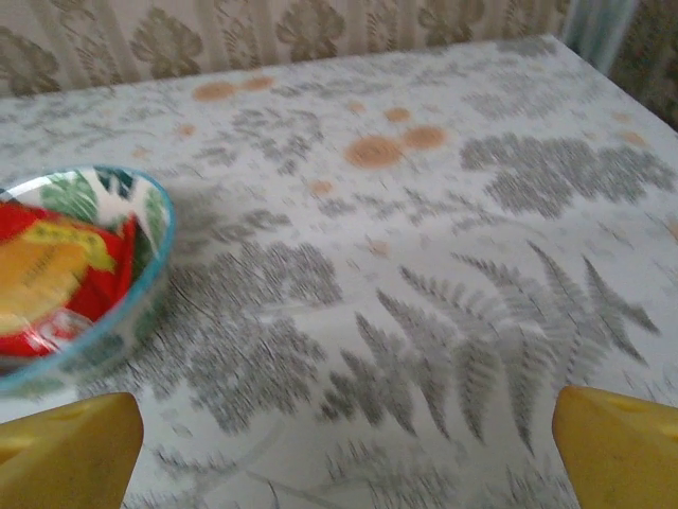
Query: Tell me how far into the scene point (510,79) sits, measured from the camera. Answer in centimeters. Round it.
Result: Approximately 36 cm
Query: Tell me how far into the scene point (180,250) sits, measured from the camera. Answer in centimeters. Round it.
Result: Approximately 24 cm
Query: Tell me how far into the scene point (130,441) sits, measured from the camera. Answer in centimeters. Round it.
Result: Approximately 9 cm
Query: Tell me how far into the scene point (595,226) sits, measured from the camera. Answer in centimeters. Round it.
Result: Approximately 23 cm
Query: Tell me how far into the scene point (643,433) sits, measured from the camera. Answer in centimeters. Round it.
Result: Approximately 7 cm
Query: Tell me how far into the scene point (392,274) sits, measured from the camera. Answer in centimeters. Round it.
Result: Approximately 22 cm
